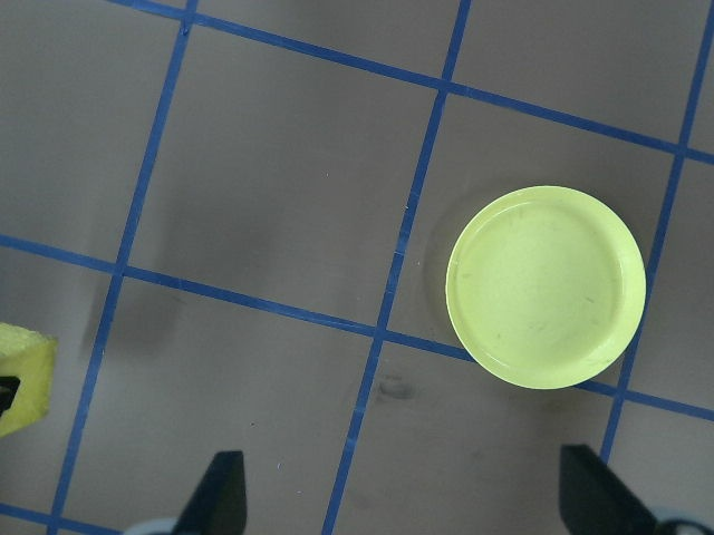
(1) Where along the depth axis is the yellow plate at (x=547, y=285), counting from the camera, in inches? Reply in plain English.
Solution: The yellow plate at (x=547, y=285) sits 18.9 inches from the camera.
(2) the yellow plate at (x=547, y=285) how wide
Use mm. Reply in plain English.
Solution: The physical width of the yellow plate at (x=547, y=285) comes out to 184 millimetres.
